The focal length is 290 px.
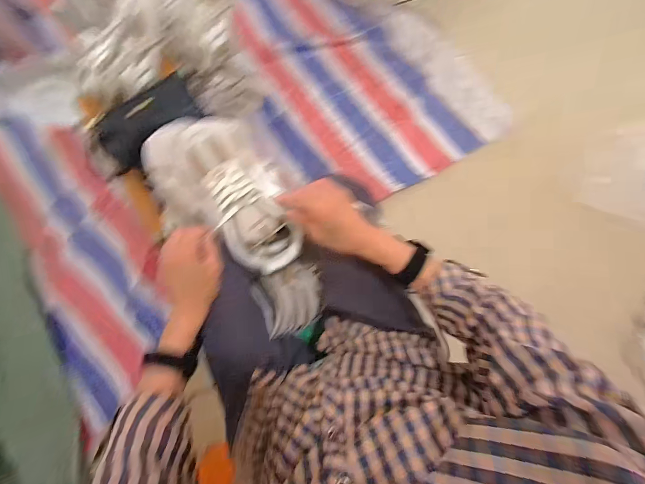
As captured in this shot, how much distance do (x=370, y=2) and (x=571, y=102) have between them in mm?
712

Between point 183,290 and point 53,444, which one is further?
point 53,444

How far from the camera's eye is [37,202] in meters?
0.873

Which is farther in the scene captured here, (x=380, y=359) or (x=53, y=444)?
(x=53, y=444)

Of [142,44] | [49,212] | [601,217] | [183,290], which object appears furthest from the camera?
[49,212]

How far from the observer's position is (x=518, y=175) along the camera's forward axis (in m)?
0.925

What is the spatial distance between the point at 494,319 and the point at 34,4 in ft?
5.447

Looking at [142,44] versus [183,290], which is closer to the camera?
[183,290]

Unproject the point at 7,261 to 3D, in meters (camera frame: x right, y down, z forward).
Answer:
(-1.232, 0.078, 1.117)

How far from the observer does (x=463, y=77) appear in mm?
908

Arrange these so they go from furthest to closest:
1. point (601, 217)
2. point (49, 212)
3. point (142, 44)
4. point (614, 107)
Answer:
point (49, 212)
point (601, 217)
point (614, 107)
point (142, 44)

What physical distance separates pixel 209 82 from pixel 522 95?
893 mm

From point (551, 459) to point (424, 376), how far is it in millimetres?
206

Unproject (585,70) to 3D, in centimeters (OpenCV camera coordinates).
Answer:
(67.6, -44.1, 73.5)

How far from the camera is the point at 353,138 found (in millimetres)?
938

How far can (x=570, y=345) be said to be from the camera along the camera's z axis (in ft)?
2.810

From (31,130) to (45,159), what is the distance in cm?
9.2

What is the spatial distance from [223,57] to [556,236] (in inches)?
42.88

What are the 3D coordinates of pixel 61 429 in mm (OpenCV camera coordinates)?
(-727, 522, 796)

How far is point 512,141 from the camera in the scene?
908mm

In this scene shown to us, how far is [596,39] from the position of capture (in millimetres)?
700

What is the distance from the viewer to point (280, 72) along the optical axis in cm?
96.5

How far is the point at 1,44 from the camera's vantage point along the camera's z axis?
3.600 ft
